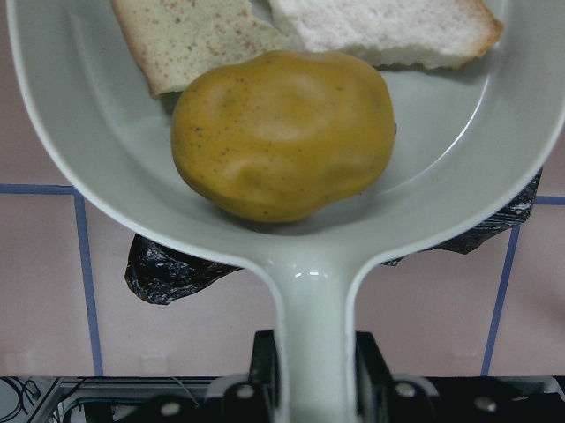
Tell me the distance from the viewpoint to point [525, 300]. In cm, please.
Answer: Maybe 49.0 centimeters.
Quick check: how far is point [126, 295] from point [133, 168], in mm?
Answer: It comes to 315 millimeters.
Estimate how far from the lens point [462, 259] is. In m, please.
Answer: The depth is 0.469 meters.
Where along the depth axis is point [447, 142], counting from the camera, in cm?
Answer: About 19.4 centimeters.
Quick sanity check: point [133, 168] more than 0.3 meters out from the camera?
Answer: No.
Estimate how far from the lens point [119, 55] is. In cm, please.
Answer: 18.8 centimeters from the camera.
